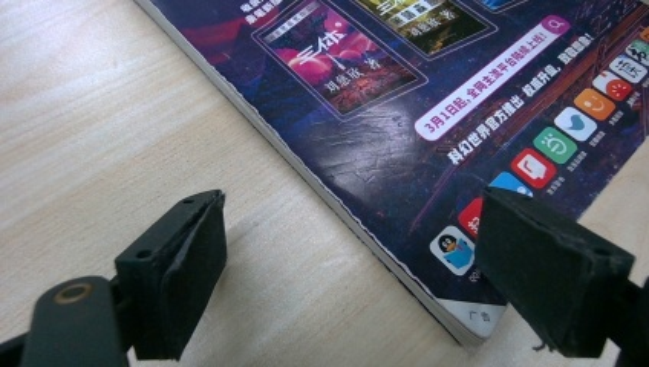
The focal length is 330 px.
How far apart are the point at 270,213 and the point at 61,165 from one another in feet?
0.249

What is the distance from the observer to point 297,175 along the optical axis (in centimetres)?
11.8

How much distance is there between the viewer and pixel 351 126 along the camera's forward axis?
0.392 feet

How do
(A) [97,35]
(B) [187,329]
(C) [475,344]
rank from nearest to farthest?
(B) [187,329]
(C) [475,344]
(A) [97,35]

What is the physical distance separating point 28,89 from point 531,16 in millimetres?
216

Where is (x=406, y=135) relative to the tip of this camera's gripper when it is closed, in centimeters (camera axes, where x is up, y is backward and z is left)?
(2.5, -0.5, -2.0)

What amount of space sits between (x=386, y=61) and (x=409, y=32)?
0.021 metres

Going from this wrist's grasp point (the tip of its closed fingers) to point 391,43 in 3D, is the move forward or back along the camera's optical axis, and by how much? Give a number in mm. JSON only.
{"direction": "forward", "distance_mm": 25}

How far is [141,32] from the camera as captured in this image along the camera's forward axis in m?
0.145

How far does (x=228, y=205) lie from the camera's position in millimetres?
112

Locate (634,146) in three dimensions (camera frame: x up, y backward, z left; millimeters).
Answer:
(14, -121, -114)

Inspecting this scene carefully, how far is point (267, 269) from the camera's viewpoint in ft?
0.340

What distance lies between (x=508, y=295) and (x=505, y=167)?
53mm

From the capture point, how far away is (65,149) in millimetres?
119

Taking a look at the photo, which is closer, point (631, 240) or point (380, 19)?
point (631, 240)

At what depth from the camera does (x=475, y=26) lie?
5.76 inches

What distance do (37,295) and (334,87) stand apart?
116 mm

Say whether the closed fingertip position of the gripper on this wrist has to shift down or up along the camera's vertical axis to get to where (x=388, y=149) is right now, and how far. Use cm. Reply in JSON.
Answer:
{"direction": "up", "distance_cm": 2.0}

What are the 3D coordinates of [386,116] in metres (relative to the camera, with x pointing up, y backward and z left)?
(0.025, -0.122, -0.023)

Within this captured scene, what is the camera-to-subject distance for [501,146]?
119 millimetres

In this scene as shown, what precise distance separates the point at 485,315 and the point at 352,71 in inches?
3.79

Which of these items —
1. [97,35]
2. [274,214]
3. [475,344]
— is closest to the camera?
[475,344]

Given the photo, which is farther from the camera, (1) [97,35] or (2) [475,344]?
(1) [97,35]

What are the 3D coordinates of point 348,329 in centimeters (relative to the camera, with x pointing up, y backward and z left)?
(-4.3, -9.7, -0.7)

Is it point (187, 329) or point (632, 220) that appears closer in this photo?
point (187, 329)

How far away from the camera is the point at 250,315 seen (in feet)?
0.321

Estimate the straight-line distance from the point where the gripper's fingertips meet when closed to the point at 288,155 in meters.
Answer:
0.028
